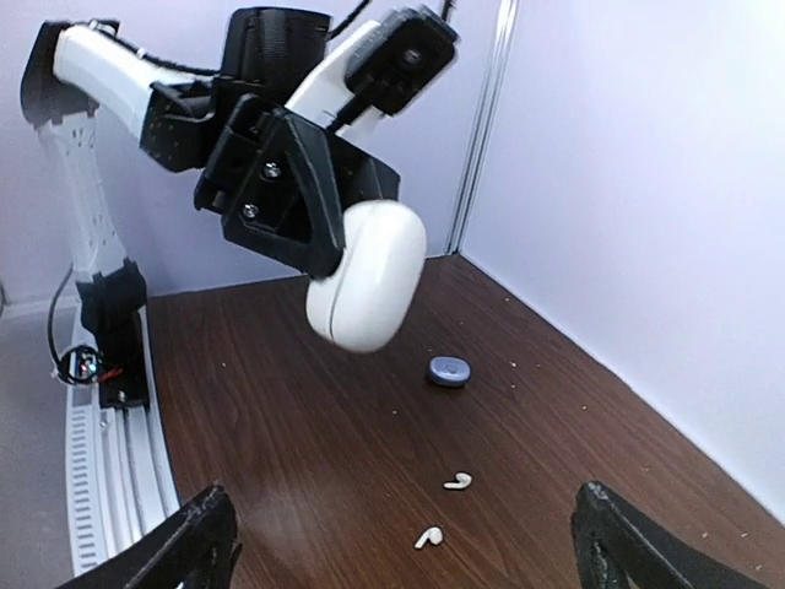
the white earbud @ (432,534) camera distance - 14.9 inches.
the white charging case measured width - 1.0 inches.
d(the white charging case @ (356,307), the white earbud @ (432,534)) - 13.9 inches.
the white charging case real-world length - 2.0 inches.
